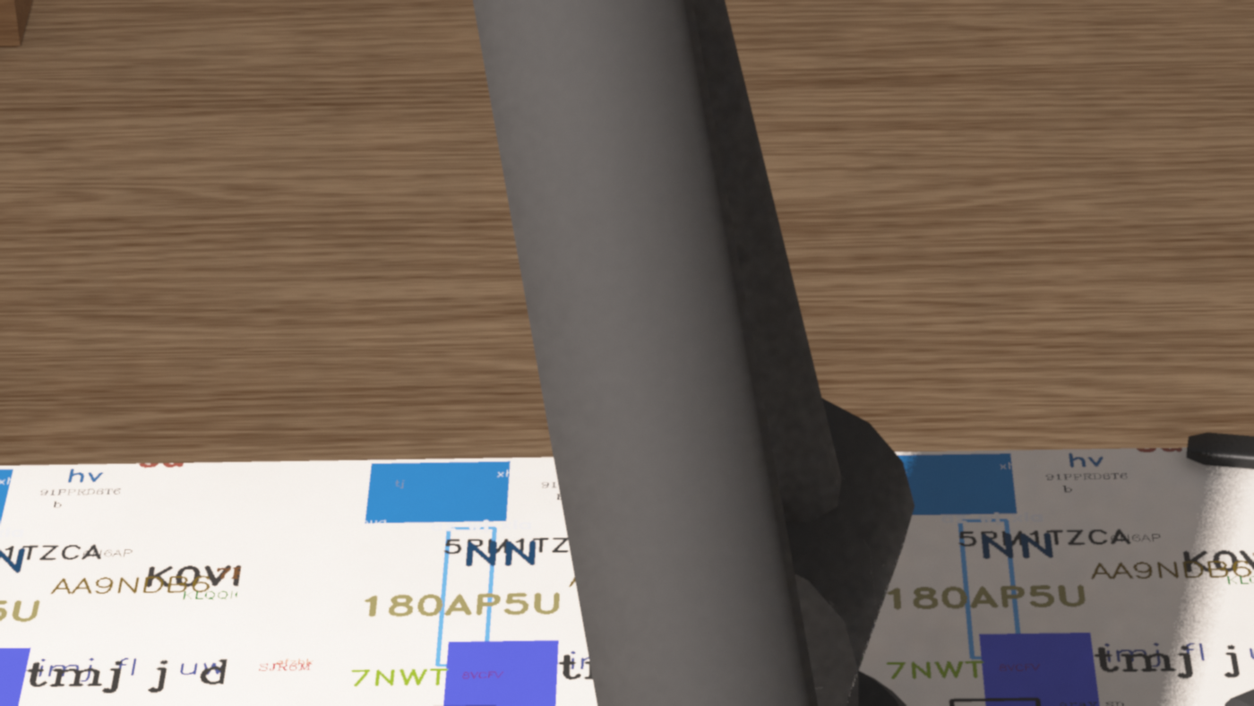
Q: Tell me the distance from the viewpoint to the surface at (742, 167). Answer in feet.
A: Roughly 3.5 feet
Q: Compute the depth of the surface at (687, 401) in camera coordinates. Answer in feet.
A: Roughly 3.1 feet
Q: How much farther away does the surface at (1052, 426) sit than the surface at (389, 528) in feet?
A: Roughly 5.3 feet
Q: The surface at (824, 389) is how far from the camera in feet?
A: Roughly 9.7 feet
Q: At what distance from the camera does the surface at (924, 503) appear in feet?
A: Roughly 4.3 feet
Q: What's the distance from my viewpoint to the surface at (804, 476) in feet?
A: Roughly 3.6 feet
